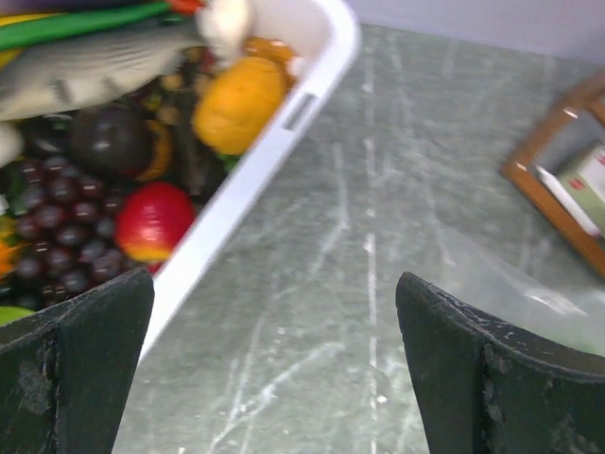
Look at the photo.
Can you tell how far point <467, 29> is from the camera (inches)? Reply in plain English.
Roughly 21.1 inches.
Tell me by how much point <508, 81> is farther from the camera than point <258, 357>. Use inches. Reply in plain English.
Something like 5.7 inches.
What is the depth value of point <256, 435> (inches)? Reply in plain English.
Roughly 15.4 inches from the viewpoint.
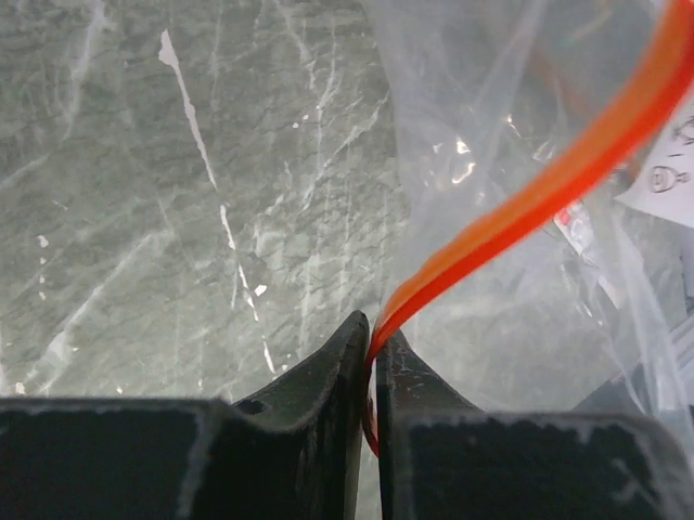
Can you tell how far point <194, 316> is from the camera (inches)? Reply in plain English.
Roughly 12.5 inches.
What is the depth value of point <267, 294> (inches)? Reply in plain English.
Roughly 13.4 inches from the viewpoint.
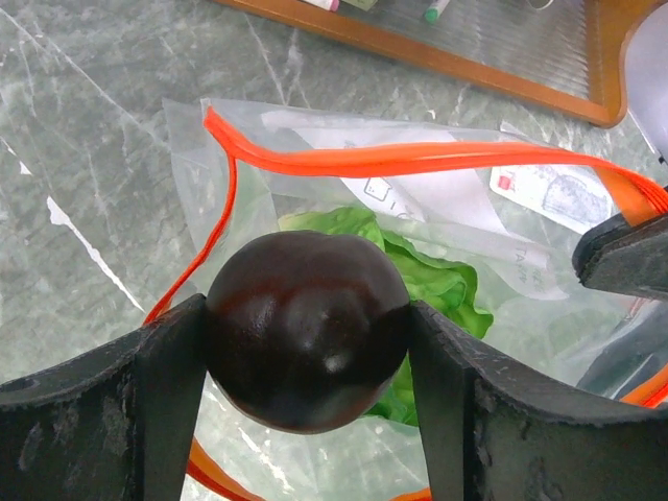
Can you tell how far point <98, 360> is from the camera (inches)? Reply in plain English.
Roughly 3.5 inches.
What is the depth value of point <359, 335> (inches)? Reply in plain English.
Roughly 4.7 inches from the viewpoint.
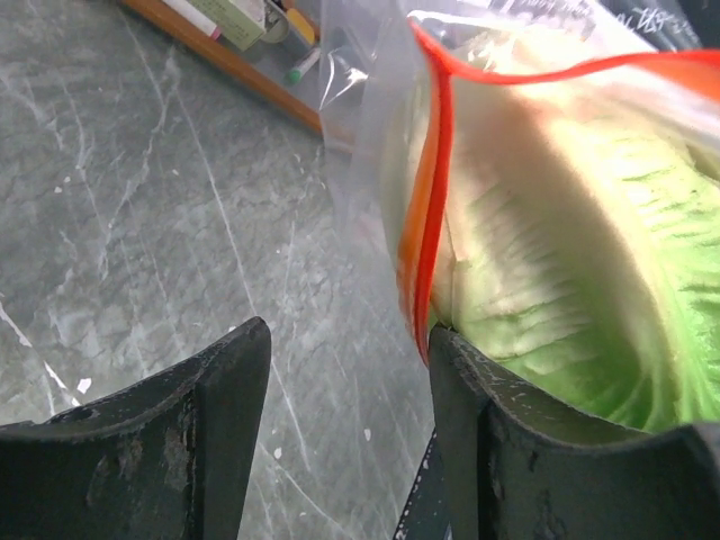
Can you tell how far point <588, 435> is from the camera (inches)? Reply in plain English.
Roughly 2.6 inches.
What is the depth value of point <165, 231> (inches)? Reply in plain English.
Roughly 13.7 inches from the viewpoint.
